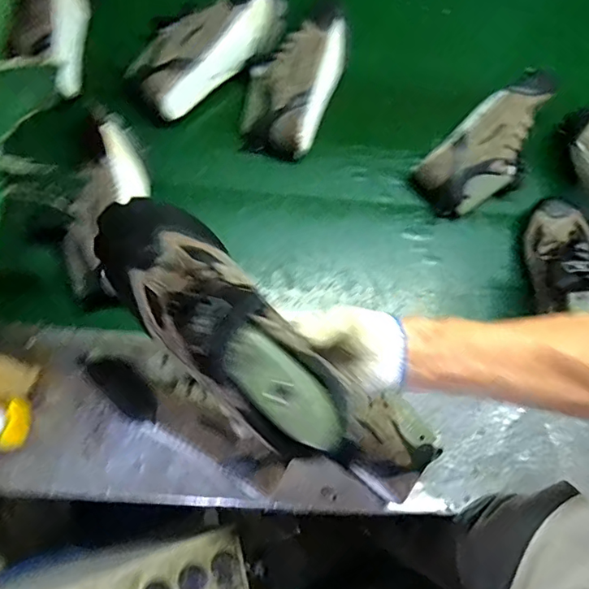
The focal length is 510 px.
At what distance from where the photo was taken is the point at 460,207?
2.802 ft

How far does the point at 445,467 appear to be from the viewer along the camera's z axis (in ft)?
2.420

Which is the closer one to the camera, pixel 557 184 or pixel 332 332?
pixel 332 332

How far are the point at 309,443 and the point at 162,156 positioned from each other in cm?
65.8

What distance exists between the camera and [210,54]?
0.841 m

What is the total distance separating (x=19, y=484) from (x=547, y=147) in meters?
0.985

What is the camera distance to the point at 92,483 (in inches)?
26.49

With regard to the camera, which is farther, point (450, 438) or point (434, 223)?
point (434, 223)

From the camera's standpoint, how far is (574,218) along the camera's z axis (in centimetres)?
81.5

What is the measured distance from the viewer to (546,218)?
2.738ft

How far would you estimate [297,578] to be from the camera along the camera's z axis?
1.254 meters

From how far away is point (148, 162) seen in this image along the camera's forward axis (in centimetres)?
86.5

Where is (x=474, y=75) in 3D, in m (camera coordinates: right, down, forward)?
(0.356, -0.433, 1.061)

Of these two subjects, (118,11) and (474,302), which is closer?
(474,302)

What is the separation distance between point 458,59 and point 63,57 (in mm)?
725

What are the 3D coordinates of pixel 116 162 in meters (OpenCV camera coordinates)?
(-0.262, -0.193, 0.754)

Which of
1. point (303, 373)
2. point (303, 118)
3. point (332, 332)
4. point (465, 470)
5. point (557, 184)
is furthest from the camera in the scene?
point (557, 184)

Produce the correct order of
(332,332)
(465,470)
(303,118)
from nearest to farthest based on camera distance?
1. (332,332)
2. (465,470)
3. (303,118)

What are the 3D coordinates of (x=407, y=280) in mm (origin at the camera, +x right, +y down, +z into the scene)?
(185, -22, 854)

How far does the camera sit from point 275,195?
0.854 metres

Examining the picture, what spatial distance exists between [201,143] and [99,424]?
0.494 metres

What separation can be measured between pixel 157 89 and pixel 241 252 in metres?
0.286

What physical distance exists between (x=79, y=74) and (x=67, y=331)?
0.443 m
